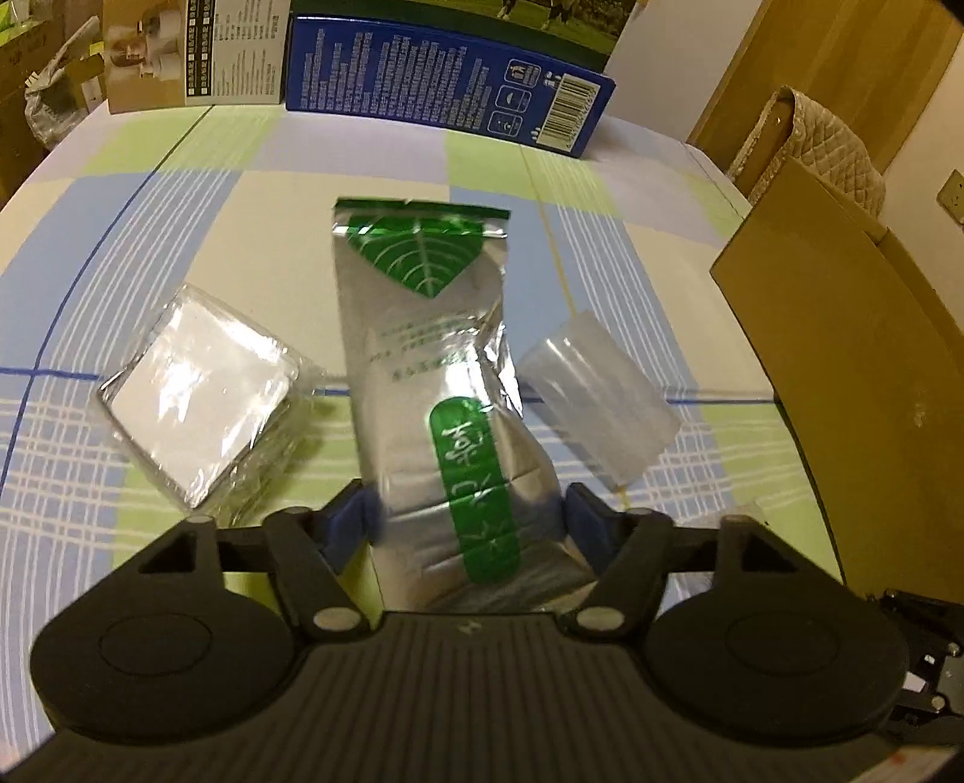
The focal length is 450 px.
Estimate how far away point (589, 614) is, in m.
0.062
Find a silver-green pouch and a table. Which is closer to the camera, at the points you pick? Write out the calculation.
Silver-green pouch: pixel (434, 362), depth ≈ 14.1 cm
Table: pixel (181, 199), depth ≈ 22.4 cm
Depths: 14.1 < 22.4
Closer: silver-green pouch
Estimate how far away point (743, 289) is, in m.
0.300
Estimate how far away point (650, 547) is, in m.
0.081
